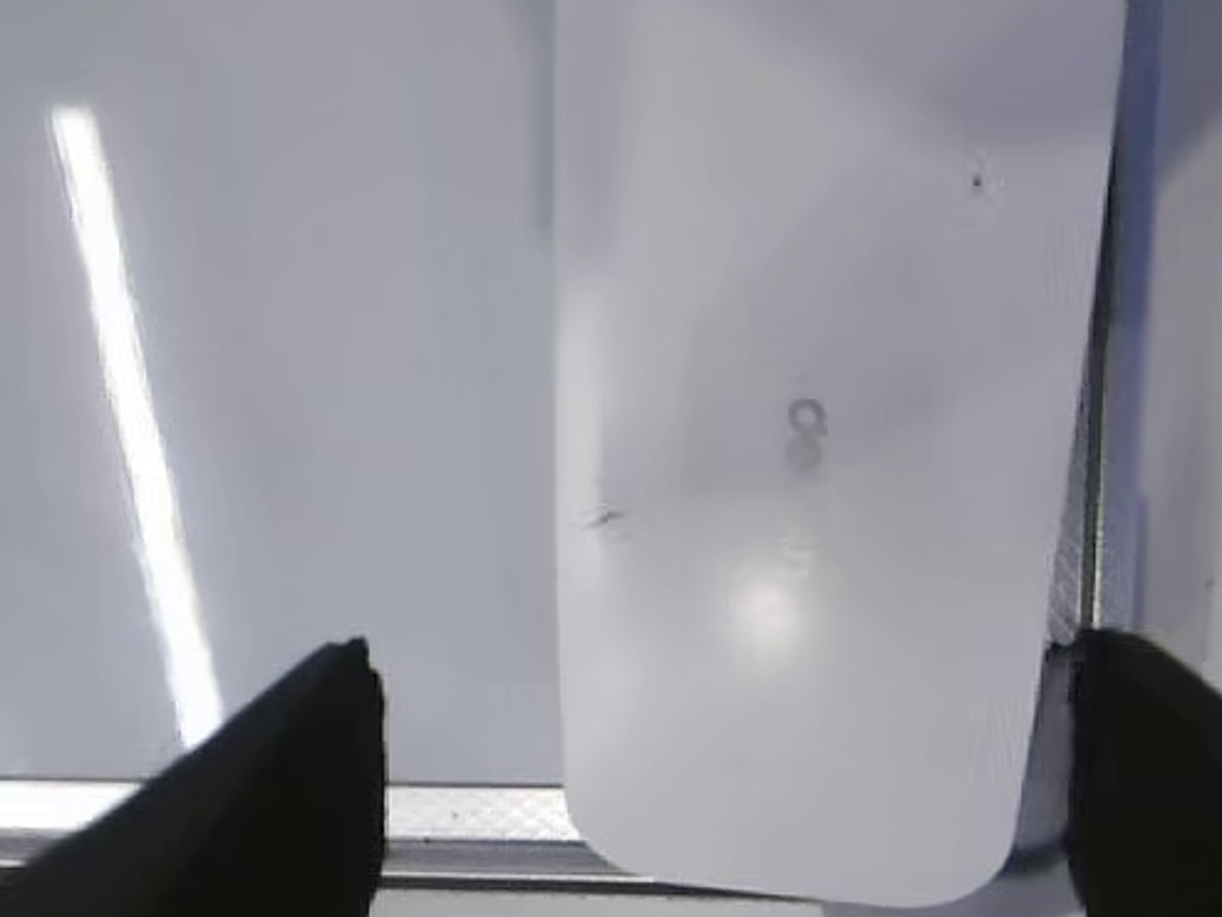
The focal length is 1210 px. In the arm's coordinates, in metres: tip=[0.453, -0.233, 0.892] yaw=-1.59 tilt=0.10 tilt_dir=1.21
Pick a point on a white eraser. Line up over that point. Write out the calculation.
White eraser: pixel (826, 380)
Spot straight below the gripper: (738, 572)
Error right in the picture ≈ 0.010 m
Error up in the picture ≈ 0.025 m
Picture right, in the arm's axes = (cos(yaw), sin(yaw)) = (cos(-1.59), sin(-1.59)) = (-0.019, -1.000)
Picture up, in the arm's axes = (-sin(yaw), cos(yaw)) = (1.000, -0.019)
Move = error right × picture right + error up × picture up = 0.010 × (-0.019, -1.000) + 0.025 × (1.000, -0.019) = (0.025, -0.010) m
New position = tip + move = (0.453, -0.233) + (0.025, -0.010) = (0.478, -0.243) m
Length of the move = √(0.025² + (-0.010)²) = 0.027 m
Lined up before moving (within 0.02 m)? 0.027 ≥ 0.02, so no
